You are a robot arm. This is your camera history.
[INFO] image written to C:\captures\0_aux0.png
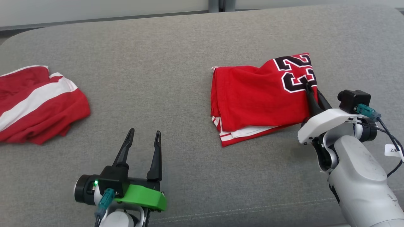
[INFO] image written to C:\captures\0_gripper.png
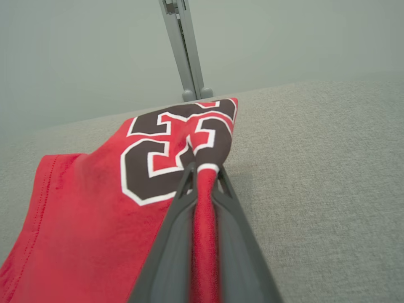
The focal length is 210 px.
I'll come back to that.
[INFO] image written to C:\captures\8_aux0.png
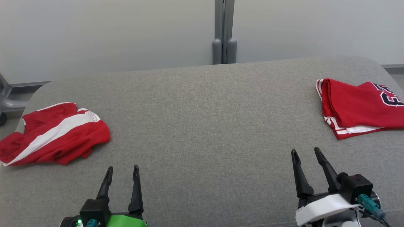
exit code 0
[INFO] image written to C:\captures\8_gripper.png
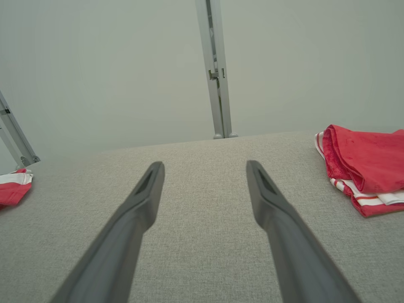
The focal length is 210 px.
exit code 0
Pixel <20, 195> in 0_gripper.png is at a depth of 10.2 inches.
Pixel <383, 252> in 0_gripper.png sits 5.7 inches from the camera.
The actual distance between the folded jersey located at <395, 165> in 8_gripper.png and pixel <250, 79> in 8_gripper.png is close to 23.1 inches.
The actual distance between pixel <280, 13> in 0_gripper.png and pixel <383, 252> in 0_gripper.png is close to 24.4 inches.
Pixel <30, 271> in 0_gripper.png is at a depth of 6.1 inches.
